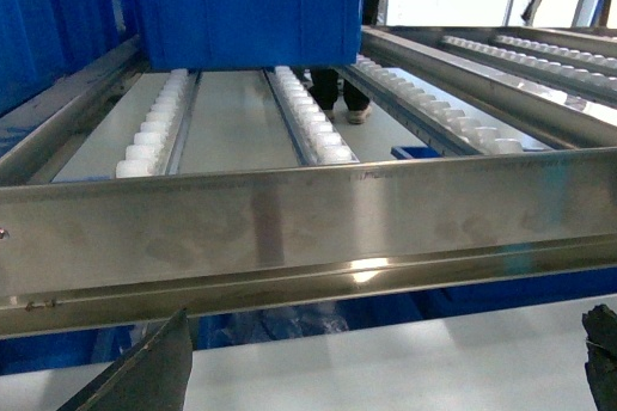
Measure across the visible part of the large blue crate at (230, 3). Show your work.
Real size ≈ 31.9 cm
Edge pixels: (137, 1), (361, 6)
Size in the image = sqrt((361 - 137)^2 + (6 - 1)^2) = 224 px
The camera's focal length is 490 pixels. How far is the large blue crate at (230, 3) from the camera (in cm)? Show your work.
Depth = focal length * real size / size in the image = 490 * 31.9 / 224 = 69.8 cm
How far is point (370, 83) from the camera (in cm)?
70.7
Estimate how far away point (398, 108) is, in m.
0.597
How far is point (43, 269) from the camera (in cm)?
26.4
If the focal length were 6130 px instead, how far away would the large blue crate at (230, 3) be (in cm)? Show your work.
Depth = focal length * real size / size in the image = 6130 * 31.9 / 224 = 873.0 cm
